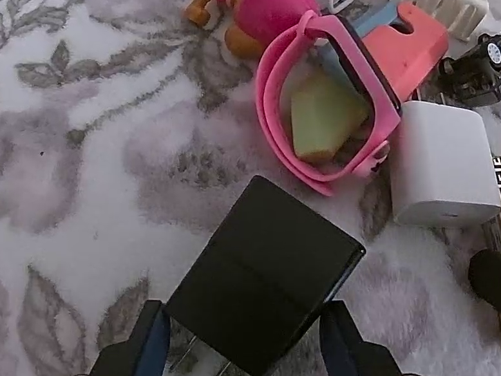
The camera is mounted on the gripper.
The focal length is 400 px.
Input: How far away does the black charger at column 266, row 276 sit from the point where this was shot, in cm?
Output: 11.0 centimetres.
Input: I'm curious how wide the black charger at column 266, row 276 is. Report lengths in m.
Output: 0.038 metres.
